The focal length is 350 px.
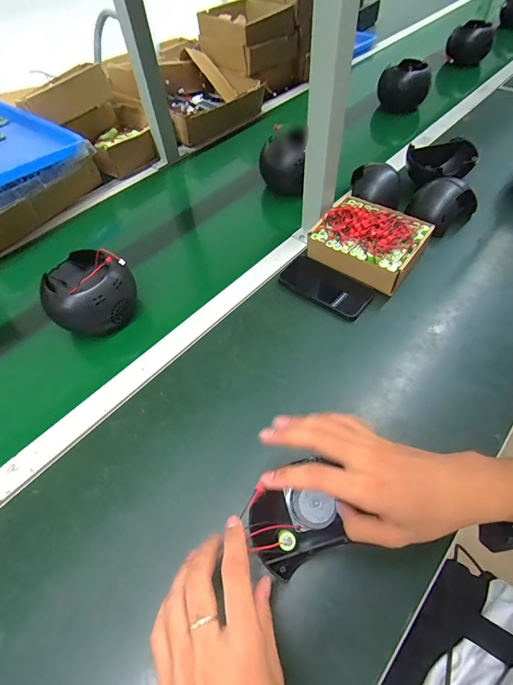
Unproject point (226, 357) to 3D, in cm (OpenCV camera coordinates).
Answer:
(-4.4, 2.2, 50.9)

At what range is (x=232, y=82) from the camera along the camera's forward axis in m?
1.030

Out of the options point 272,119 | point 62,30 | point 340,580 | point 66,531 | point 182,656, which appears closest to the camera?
point 182,656

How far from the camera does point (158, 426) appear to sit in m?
0.449

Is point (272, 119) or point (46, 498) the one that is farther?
point (272, 119)

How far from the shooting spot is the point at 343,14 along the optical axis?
40.2cm

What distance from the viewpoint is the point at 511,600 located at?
1.410ft

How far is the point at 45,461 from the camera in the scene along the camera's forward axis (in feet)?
1.409

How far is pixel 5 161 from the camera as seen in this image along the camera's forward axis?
70.0 centimetres

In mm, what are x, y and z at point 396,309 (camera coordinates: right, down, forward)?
(219, -52, 541)

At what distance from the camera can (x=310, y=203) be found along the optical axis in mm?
613

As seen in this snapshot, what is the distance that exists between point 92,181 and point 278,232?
0.434 meters

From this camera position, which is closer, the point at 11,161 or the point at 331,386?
the point at 331,386

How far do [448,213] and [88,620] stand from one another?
785mm

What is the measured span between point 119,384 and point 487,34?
1.613 metres

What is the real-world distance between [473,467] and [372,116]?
42.35 inches

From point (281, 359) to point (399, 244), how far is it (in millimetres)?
263

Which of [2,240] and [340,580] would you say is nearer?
[340,580]

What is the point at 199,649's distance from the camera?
0.725ft

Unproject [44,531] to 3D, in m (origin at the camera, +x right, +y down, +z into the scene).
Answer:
(-0.237, 0.212, 0.387)

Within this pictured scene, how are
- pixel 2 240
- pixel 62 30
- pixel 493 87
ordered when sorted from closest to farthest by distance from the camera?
pixel 2 240 → pixel 493 87 → pixel 62 30

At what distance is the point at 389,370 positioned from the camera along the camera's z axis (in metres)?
0.477

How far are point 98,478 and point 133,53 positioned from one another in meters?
0.795
